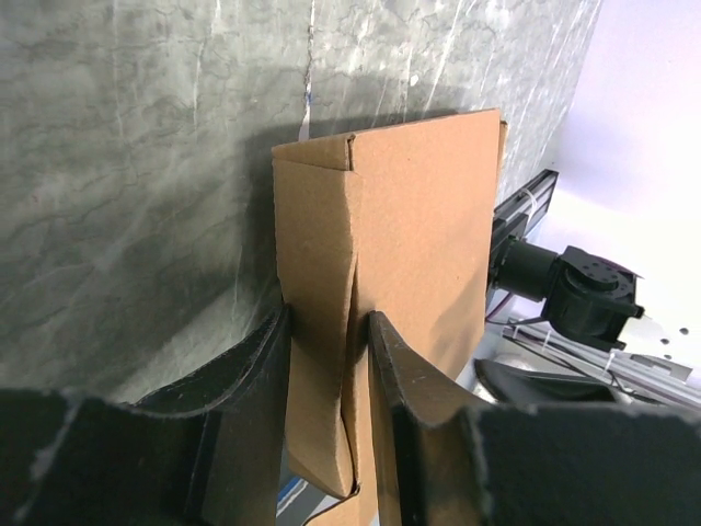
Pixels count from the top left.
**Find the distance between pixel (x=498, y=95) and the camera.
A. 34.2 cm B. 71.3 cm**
A. 34.2 cm

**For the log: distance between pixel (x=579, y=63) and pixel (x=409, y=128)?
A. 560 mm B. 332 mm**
A. 560 mm

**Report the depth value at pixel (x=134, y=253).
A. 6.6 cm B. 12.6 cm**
B. 12.6 cm

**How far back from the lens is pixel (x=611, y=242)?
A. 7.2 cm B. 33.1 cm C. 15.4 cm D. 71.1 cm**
D. 71.1 cm

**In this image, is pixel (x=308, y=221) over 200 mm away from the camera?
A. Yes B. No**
B. No

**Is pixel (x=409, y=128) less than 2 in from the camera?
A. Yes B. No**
B. No

